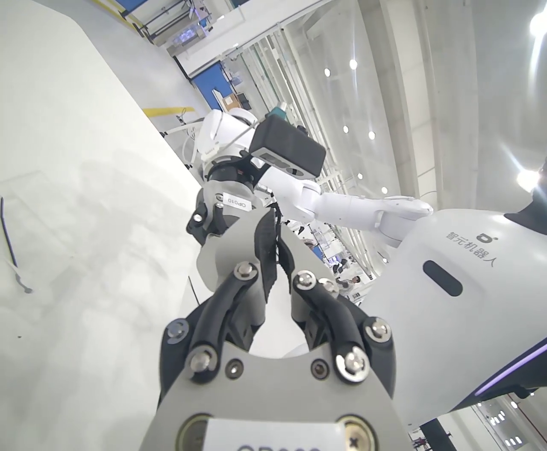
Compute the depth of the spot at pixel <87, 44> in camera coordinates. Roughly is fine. 45 cm.
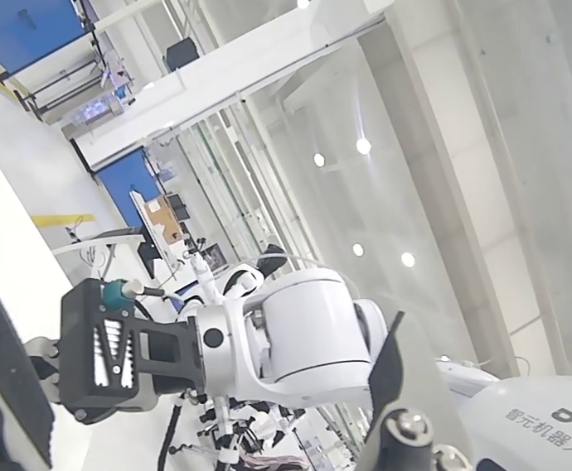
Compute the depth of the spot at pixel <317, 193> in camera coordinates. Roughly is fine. 638 cm.
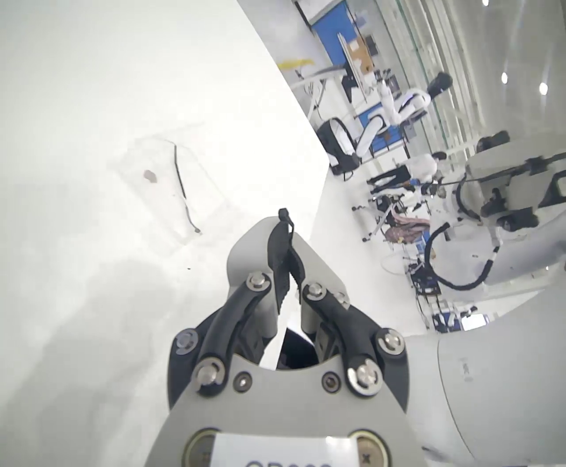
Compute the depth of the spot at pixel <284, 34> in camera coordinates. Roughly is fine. 302 cm.
